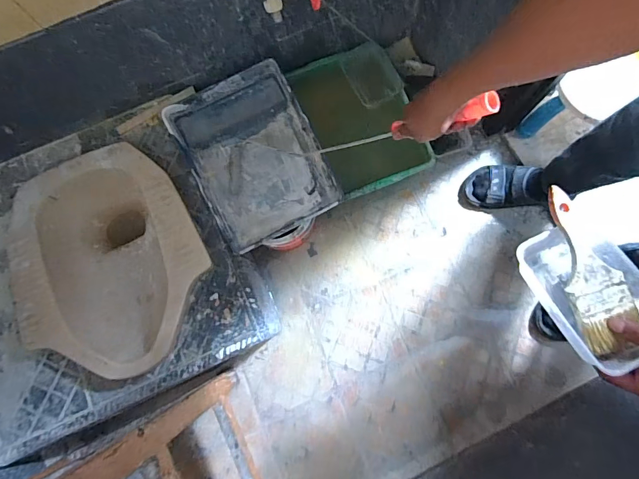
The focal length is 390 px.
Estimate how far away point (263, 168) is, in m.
0.827
